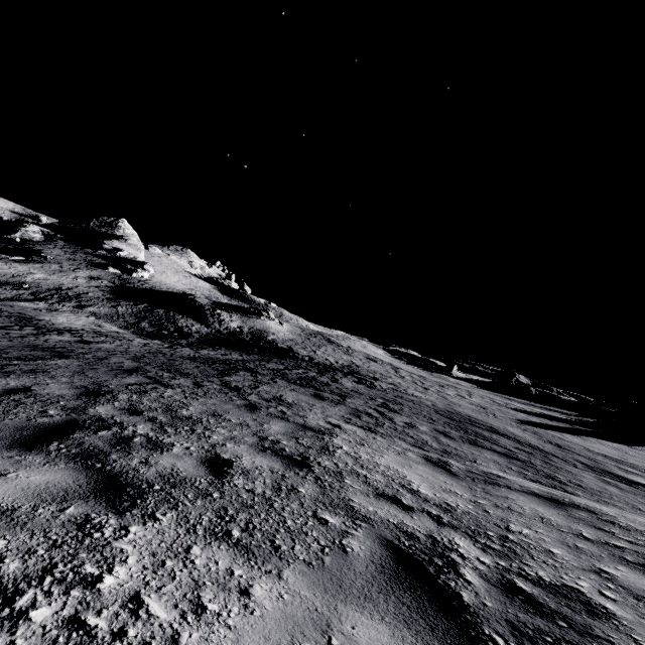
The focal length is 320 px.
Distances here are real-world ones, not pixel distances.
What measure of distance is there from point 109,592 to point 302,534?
4.42 feet

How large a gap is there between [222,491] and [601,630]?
2887mm

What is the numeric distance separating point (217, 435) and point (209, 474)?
4.94 ft

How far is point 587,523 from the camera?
13.2 feet

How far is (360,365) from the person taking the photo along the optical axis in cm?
3272

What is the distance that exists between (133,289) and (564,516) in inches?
2022

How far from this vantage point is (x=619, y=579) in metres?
2.70

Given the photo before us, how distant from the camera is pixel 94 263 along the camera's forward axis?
52.4 metres

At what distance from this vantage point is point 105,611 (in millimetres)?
1451

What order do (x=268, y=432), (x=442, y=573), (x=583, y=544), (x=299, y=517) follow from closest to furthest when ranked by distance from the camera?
1. (x=442, y=573)
2. (x=299, y=517)
3. (x=583, y=544)
4. (x=268, y=432)

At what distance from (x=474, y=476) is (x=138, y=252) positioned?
77034 mm

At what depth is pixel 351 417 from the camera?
902cm

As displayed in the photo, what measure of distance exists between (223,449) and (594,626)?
373 centimetres

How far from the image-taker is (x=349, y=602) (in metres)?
1.88

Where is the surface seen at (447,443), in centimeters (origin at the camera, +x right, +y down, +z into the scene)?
(330, 320, 849)

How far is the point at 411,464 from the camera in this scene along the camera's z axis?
5547mm

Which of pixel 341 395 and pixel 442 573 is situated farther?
pixel 341 395

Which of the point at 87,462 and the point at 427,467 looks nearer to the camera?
the point at 87,462

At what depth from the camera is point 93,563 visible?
1.74 metres

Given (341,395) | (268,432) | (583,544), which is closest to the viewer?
(583,544)

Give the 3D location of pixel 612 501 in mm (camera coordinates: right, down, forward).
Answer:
(5857, 3616, 6520)

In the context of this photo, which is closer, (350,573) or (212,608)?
(212,608)

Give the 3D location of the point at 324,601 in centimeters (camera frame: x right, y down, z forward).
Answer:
(1, 159, 184)
